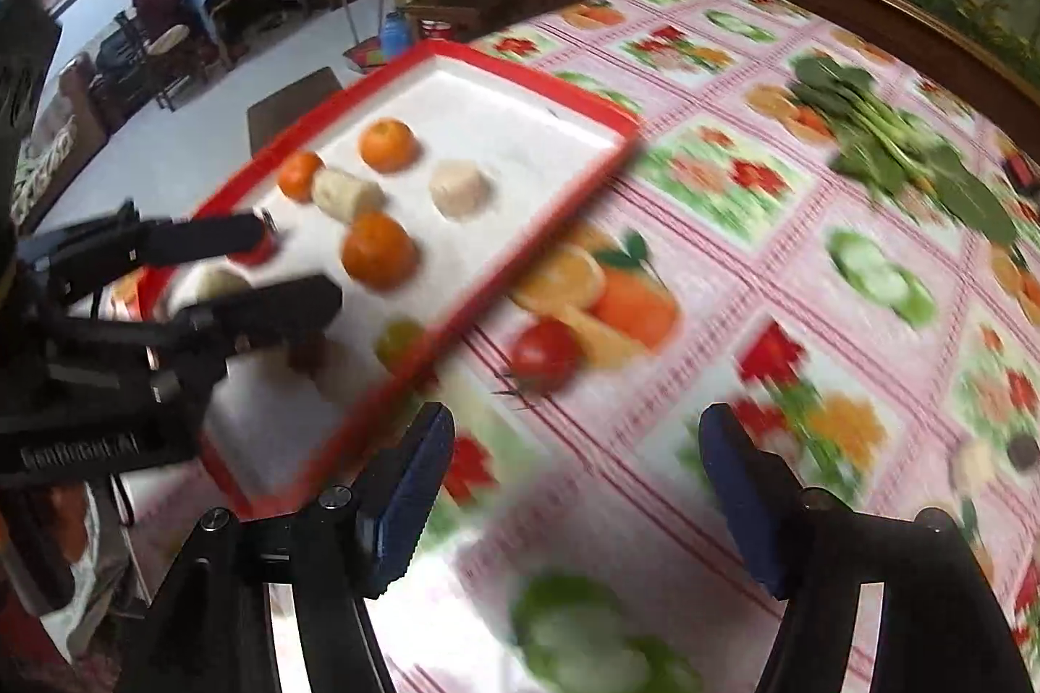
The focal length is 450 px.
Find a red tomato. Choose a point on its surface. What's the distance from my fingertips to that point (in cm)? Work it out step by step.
Where the fingertips would meet: at (575, 417), depth ≈ 12.9 cm
Red tomato: at (543, 355), depth ≈ 17.5 cm
Ahead = object depth − fingertip depth = 17.5 − 12.9 = 4.6 cm
Right of the fingertips ≈ -1.2 cm
Down from the fingertips ≈ -1.2 cm
Straight-line distance = √(ahead² + right² + down²) = √(4.6² + (-1.2)² + (-1.2)²) = 4.9 cm
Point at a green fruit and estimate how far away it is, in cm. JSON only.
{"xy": [399, 341], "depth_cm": 18.4}
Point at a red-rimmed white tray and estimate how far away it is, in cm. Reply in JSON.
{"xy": [504, 275], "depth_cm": 20.1}
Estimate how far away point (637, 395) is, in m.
0.19
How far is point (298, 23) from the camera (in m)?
2.52
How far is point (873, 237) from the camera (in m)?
0.24
